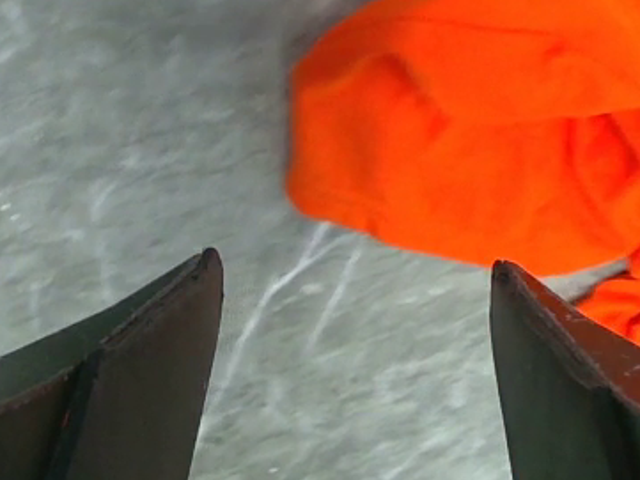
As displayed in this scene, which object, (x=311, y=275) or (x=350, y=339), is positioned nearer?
(x=311, y=275)

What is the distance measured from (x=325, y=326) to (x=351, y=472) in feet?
0.320

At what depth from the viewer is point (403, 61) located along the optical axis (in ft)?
0.655

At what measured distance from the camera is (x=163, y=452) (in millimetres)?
118

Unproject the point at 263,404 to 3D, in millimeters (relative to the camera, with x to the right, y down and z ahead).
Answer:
(-23, 68, 299)

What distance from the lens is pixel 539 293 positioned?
0.398 ft

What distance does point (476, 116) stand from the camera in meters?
0.218

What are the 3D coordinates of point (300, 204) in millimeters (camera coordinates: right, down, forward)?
(-6, -13, 245)

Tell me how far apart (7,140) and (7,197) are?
0.018 m

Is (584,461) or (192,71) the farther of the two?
(192,71)

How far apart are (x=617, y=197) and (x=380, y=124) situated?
0.126 m

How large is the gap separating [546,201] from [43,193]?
19.2 centimetres

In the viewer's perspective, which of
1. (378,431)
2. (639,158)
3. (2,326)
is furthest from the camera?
(378,431)

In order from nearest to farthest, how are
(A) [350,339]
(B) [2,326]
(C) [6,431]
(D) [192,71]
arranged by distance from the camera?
1. (C) [6,431]
2. (D) [192,71]
3. (B) [2,326]
4. (A) [350,339]

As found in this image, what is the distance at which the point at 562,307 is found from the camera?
112mm

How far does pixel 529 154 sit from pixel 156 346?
199 millimetres

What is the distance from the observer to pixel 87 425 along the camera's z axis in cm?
8.8

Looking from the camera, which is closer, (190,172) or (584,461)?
(584,461)

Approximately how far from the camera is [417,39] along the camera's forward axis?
196 mm

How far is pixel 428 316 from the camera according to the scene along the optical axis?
31.0 cm

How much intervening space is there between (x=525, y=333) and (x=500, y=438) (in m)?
0.293

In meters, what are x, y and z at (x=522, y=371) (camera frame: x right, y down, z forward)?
(0.034, 0.022, 0.116)

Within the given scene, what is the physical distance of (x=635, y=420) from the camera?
0.066 meters
